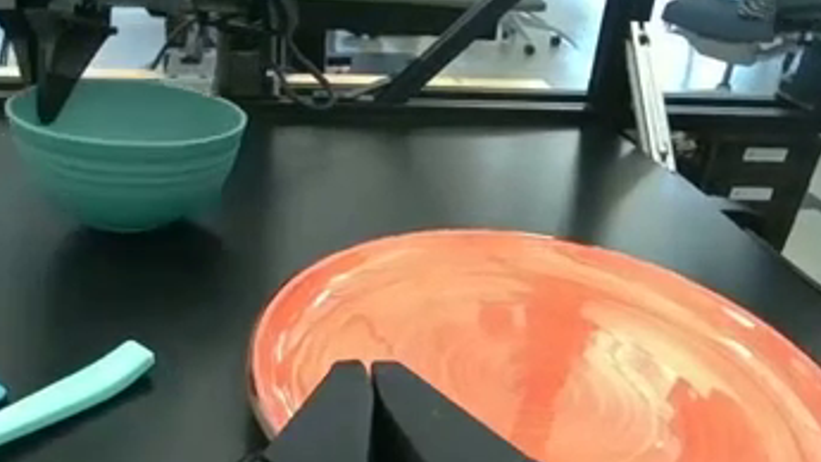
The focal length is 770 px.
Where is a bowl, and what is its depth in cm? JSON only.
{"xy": [127, 153], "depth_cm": 43.8}
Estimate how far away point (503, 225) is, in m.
0.541
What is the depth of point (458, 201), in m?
0.576
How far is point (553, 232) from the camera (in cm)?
53.6
